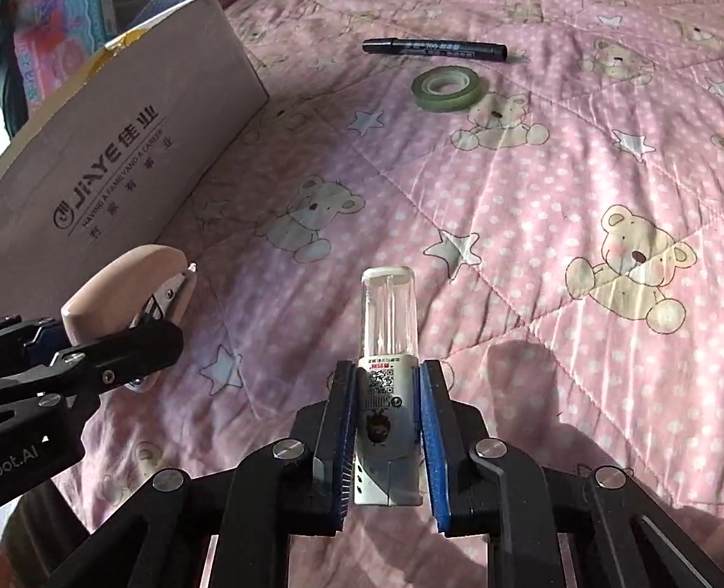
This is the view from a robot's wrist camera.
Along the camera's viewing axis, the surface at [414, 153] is 22.4 centimetres out.
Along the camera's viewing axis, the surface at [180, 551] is 5.5 centimetres out.
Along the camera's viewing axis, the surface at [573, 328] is 14.5 centimetres out.
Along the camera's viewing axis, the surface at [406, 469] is 10.5 centimetres out.
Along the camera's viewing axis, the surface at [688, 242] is 14.0 centimetres out.
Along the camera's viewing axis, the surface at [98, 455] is 18.2 centimetres out.
